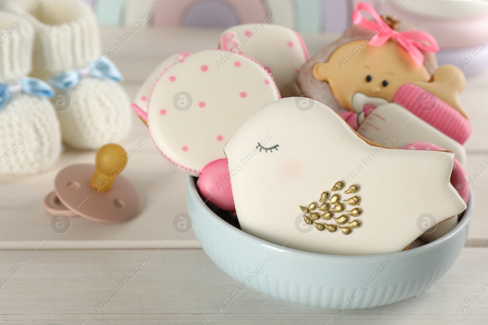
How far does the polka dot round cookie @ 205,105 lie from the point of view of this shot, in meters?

The polka dot round cookie @ 205,105 sits about 0.370m away.

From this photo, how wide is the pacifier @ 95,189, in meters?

Approximately 0.037m.

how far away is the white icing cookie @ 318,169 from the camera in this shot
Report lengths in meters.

I'd estimate 0.319m.

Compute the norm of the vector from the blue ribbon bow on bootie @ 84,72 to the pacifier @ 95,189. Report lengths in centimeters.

It's about 11.4cm.

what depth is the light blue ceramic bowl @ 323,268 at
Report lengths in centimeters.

Roughly 30.9cm.

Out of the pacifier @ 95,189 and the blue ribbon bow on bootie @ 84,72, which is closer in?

the pacifier

